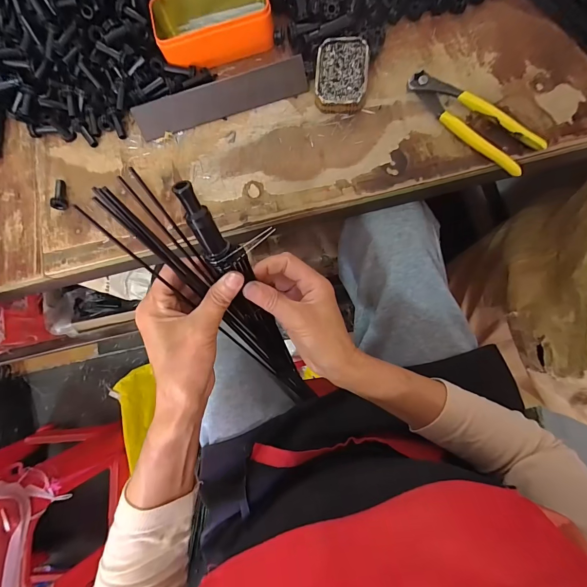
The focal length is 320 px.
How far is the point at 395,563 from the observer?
198 mm

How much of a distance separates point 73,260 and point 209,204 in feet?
0.594

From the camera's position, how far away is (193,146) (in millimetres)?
407

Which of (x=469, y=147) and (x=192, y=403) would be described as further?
(x=469, y=147)

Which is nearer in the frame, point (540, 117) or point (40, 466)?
point (540, 117)

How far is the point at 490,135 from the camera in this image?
1.204 feet

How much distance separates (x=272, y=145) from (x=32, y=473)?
87.6 cm

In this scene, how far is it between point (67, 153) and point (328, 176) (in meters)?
0.344

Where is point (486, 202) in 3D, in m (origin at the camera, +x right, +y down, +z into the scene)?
(0.526, -0.247, 0.874)

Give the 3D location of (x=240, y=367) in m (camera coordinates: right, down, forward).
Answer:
(-0.071, 0.099, 0.433)

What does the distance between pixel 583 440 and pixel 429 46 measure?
3.011 ft

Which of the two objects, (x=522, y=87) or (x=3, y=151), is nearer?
(x=522, y=87)

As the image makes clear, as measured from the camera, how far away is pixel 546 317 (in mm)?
460

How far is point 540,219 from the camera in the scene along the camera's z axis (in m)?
0.519

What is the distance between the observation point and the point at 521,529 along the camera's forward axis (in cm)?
19.4

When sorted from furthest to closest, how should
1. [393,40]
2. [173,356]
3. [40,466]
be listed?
[40,466] > [393,40] > [173,356]

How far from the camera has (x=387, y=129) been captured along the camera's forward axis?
15.10 inches

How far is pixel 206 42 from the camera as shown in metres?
0.391

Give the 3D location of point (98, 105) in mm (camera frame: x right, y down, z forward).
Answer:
(-251, -241, 412)

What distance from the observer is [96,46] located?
39.6cm

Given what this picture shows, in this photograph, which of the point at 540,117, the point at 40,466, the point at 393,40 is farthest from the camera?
the point at 40,466

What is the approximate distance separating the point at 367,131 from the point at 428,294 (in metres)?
0.215

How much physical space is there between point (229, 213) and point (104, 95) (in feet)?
0.756
